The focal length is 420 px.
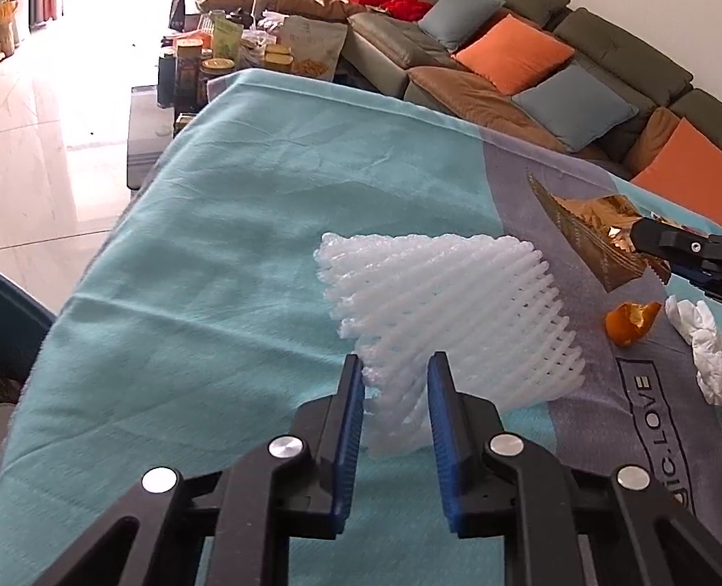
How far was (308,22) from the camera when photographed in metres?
0.87

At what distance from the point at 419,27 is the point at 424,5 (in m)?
0.28

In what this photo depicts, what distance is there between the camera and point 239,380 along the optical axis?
0.15 meters

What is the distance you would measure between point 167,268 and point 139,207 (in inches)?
2.13

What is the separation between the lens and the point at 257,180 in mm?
232

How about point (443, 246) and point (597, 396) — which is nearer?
point (443, 246)

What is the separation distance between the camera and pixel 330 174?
0.25 metres

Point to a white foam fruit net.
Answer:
(449, 317)

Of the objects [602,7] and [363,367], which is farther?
[602,7]

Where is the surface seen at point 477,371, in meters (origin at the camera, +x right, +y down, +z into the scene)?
(0.038, 0.027, 0.134)

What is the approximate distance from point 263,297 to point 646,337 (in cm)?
24.3

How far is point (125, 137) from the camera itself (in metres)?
1.38

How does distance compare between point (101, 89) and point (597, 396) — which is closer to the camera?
point (597, 396)

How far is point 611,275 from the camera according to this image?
0.18m

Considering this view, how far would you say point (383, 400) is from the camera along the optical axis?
0.12 m

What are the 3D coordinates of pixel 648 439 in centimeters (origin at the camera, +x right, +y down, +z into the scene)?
(15.5, 8.5, 18.2)

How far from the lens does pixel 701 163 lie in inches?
39.02

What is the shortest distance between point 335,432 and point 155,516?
0.04 m
